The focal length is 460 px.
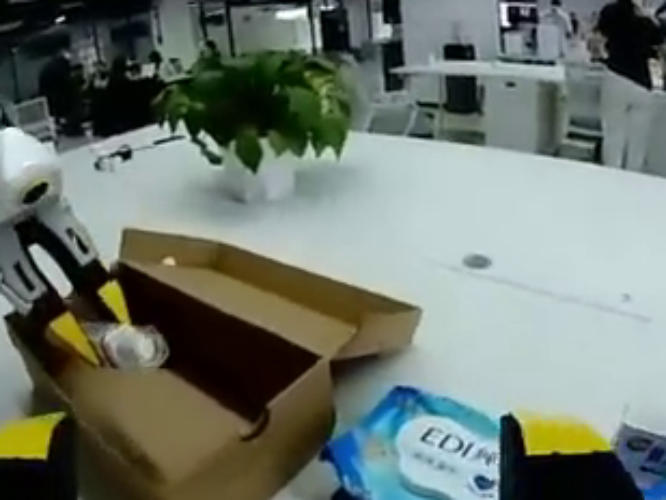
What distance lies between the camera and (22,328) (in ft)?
1.240

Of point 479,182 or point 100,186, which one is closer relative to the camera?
point 479,182

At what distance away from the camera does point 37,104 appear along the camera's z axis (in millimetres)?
4444

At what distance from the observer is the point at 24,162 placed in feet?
0.820

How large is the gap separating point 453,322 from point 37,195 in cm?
42.2

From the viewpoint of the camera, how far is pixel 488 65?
10.995 feet

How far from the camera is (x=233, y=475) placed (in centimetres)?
25.6

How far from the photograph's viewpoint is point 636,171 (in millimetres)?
2348

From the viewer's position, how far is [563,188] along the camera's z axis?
0.819 metres

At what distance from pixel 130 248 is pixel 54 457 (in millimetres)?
442

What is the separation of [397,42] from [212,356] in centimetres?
595.3

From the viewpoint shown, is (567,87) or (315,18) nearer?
(567,87)

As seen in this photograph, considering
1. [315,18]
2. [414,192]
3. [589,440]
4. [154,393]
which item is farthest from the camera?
[315,18]

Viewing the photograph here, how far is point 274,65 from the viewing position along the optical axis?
734 millimetres

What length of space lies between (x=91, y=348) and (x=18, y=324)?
0.511 ft

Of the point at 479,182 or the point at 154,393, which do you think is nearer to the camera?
the point at 154,393

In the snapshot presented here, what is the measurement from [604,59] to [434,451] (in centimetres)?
278.2

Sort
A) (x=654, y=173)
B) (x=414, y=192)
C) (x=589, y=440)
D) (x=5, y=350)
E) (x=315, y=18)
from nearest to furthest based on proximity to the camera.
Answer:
(x=589, y=440) → (x=5, y=350) → (x=414, y=192) → (x=654, y=173) → (x=315, y=18)

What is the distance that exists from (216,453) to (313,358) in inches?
4.14

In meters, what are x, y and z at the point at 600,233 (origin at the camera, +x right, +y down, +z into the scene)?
(0.427, -0.019, 0.635)

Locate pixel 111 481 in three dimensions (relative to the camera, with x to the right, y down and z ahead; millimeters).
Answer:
(-174, 193, 304)

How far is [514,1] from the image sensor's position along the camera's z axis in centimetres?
544.7

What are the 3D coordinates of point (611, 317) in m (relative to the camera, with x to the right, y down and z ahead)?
(0.325, 0.082, 0.455)
